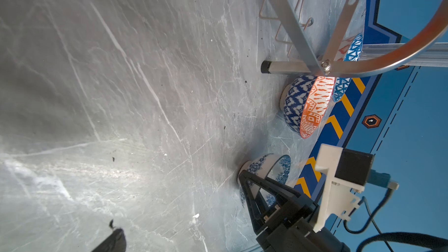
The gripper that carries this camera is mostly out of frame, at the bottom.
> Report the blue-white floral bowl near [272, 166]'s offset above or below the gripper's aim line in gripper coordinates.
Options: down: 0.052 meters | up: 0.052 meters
down: 0.052 meters
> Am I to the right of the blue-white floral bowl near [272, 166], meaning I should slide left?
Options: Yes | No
No
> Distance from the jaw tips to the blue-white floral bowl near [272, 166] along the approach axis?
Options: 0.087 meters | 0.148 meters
0.148 meters
